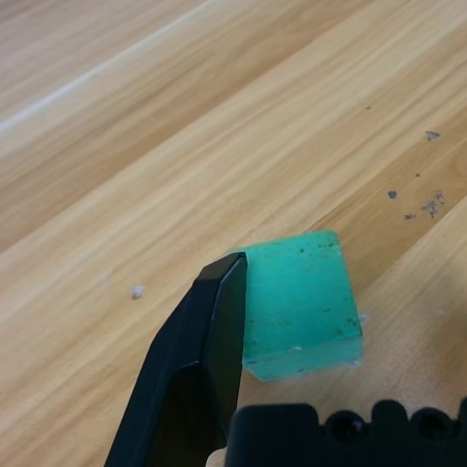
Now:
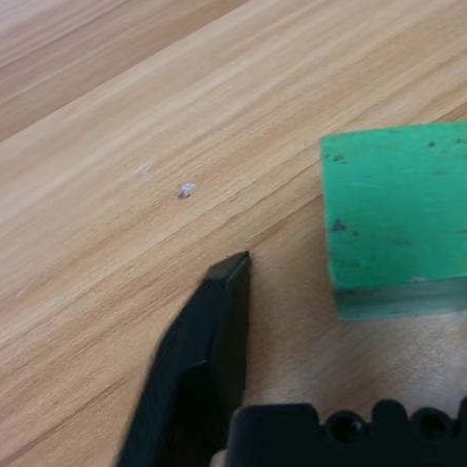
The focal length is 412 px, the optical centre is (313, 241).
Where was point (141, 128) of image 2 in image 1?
[98, 244]
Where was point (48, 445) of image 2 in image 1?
out of view
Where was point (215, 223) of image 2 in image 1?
[162, 315]
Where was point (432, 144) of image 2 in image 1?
[302, 250]
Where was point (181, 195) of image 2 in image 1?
[134, 296]
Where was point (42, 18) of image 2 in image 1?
[9, 159]
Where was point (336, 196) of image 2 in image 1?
hidden
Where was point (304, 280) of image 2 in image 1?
hidden
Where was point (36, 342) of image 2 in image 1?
[19, 435]
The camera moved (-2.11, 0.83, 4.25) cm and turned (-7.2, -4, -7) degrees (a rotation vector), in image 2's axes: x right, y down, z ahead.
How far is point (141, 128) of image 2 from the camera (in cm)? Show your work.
In image 1: (98, 244)
Lens distortion: small
Corrected for the turn = (98, 244) rotated by (7.2, 4, 7) degrees = (136, 169)
Parallax in y = 169 - 128 = 41 px
Pixels from centre = 169 - 241 = -72 px
Depth = (focal length * move down - pixels from centre * move ahead) / parallax = (412 * 0.83 - (-72) * 4.25) / 41 = (341.96 - (-306)) / 41 = 647.96 / 41 = 15.8 cm
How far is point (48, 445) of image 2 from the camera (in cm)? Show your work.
In image 1: out of view, so can't triangulate
Depth by eye ~ 11.8 cm
